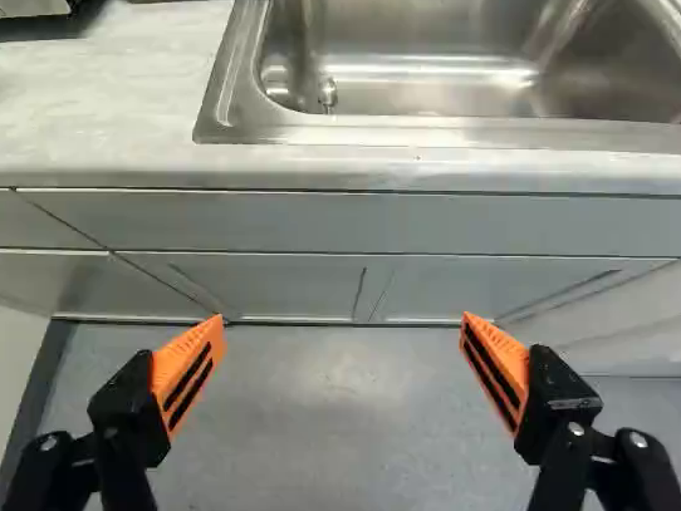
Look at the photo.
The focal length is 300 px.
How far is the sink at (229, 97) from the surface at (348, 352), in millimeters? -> 873
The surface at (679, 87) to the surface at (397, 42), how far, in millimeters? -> 452
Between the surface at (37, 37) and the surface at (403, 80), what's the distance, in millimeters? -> 588
